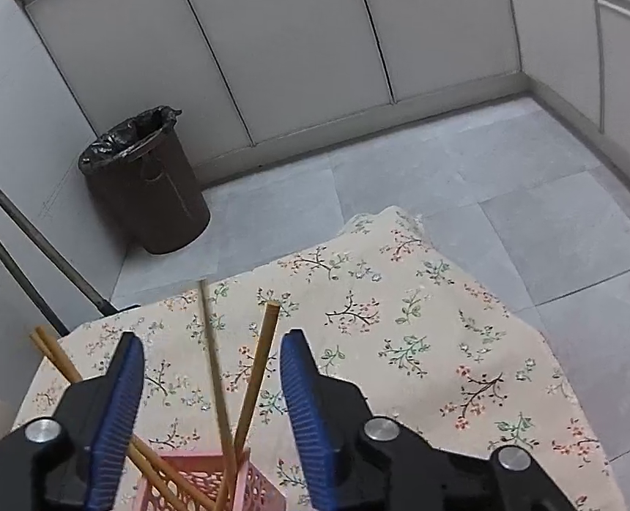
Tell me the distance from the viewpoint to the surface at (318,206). Around 108.9 cm
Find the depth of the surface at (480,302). Around 44.7 cm
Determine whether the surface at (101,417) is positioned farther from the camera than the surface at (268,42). No
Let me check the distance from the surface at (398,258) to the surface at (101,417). Around 43.2 cm
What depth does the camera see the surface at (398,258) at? Around 49.0 cm
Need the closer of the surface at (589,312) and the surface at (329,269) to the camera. The surface at (329,269)
